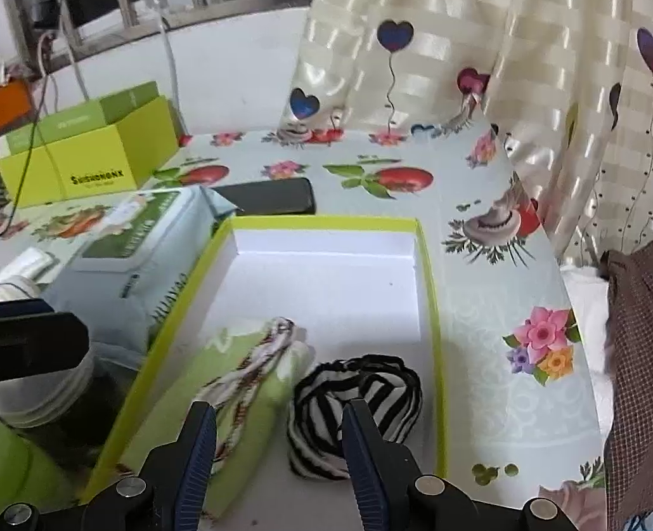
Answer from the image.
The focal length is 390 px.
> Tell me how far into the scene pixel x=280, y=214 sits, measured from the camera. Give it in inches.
Around 13.3 inches.
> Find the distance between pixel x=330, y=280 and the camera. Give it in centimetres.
Roughly 27.1 centimetres from the viewpoint.
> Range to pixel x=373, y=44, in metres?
It's 0.399 metres away.
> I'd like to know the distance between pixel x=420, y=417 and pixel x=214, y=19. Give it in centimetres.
Somewhere around 54.5 centimetres.
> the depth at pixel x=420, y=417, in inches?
Close to 7.0 inches.
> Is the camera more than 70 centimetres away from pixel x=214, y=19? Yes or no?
no
